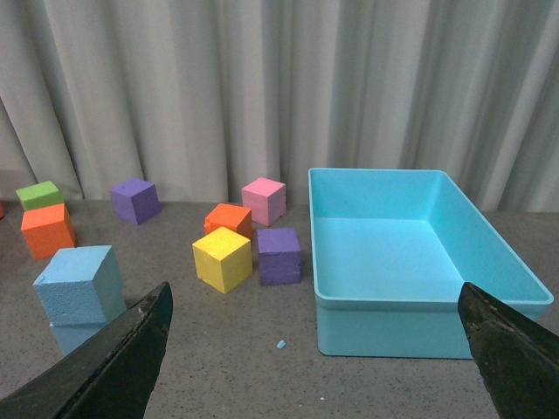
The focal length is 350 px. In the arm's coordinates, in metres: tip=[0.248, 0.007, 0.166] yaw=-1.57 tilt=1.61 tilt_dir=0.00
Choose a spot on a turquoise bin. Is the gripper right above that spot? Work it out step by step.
Turquoise bin: at (419, 336)
Going straight down, the gripper lands: below the image
Gap right in the image ≈ 0.135 m
Gap up in the image ≈ 0.189 m
Image right, in the arm's axes = (cos(yaw), sin(yaw)) = (cos(-1.57), sin(-1.57)) = (0.001, -1.000)
Image up, in the arm's axes = (-sin(yaw), cos(yaw)) = (1.000, 0.001)
Move = gap right × image right + gap up × image up = 0.135 × (0.001, -1.000) + 0.189 × (1.000, 0.001) = (0.189, -0.135) m
Goal = tip + move = (0.248, 0.007) + (0.189, -0.135) = (0.437, -0.128) m
Distance to move = √(0.189² + (-0.135)²) = 0.232 m
Lined up (within 0.02 m)? 0.232 ≥ 0.02, so no
